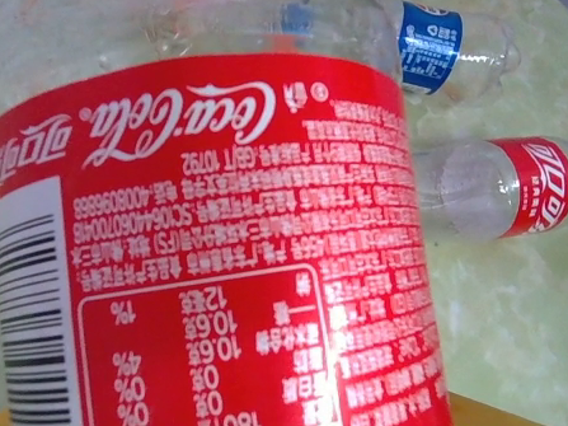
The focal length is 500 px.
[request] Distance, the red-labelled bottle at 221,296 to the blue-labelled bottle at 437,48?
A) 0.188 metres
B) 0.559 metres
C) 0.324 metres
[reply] C
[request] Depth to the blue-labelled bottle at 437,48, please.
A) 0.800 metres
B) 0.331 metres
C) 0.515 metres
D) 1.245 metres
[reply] B
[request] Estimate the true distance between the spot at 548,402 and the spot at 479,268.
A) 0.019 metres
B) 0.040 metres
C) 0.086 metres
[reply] C
